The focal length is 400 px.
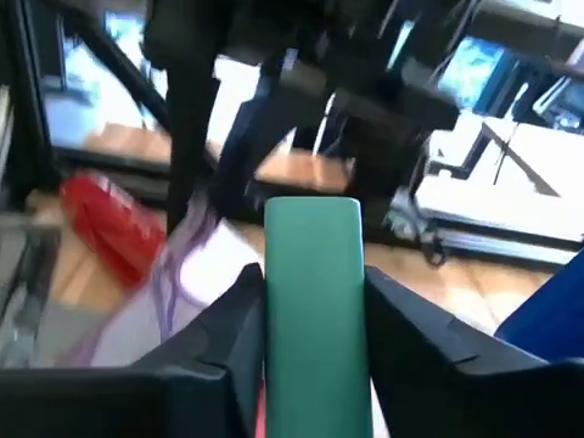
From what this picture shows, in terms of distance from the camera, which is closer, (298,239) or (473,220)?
(298,239)

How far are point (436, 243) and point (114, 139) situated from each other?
419mm

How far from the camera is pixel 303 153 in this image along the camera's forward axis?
1.915 feet

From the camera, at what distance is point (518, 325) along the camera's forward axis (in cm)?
32.6

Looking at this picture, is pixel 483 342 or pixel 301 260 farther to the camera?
pixel 301 260

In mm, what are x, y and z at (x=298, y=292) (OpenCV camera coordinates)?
(1, 18, 94)

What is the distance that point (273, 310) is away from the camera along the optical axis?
0.094 metres

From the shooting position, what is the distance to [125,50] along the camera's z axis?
1.081 ft

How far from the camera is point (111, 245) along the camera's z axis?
0.336 metres

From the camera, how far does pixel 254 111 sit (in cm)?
15.4

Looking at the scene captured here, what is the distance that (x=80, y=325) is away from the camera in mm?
297

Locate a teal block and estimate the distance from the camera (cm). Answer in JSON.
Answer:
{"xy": [313, 305], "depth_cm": 9.3}

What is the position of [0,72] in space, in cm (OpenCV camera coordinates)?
(-25.1, -12.6, 32.7)

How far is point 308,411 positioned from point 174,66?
0.397ft

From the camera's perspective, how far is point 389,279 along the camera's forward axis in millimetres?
97

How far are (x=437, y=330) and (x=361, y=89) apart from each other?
11.1cm

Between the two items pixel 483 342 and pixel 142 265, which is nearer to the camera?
pixel 483 342
